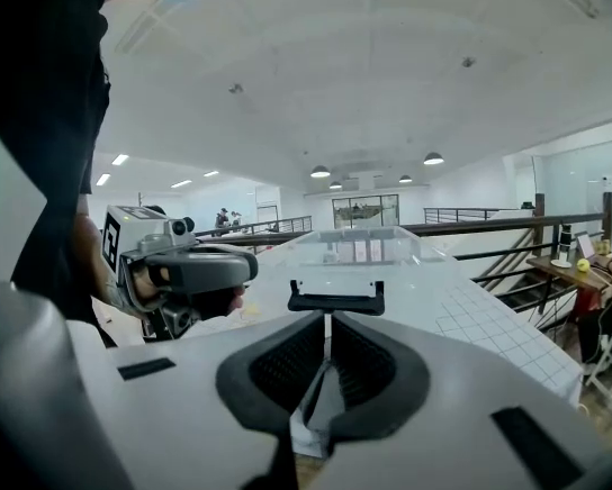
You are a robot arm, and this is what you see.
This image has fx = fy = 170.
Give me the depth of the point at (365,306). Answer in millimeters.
252 millimeters
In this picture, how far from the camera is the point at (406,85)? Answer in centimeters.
209.1 centimeters
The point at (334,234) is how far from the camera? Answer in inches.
34.1 inches
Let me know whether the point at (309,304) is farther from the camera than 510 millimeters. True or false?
false
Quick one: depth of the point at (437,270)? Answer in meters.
0.246 meters
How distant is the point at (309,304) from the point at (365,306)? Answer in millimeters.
93 millimeters
